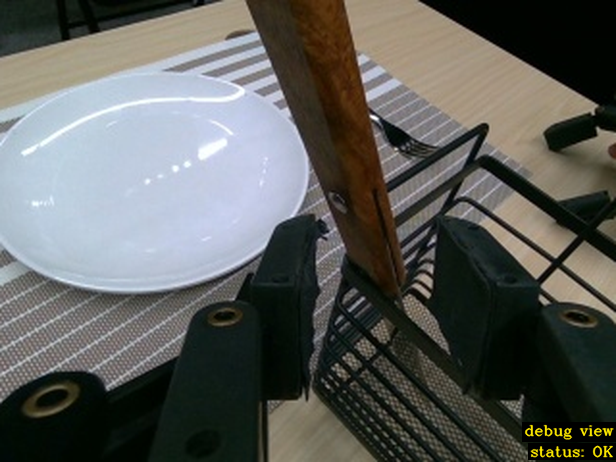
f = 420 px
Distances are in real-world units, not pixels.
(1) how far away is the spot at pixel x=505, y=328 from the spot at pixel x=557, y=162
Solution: About 35 centimeters.
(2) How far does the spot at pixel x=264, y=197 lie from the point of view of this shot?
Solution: About 29 centimeters.
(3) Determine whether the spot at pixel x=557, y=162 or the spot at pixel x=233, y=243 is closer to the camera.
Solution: The spot at pixel x=233, y=243.
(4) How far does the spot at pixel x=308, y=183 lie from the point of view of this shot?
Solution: About 31 centimeters.
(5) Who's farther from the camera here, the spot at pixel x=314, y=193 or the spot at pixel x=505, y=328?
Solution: The spot at pixel x=314, y=193.
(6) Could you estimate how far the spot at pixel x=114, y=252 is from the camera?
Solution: About 26 centimeters.
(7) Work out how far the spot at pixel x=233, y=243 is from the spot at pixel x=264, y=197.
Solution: About 4 centimeters.
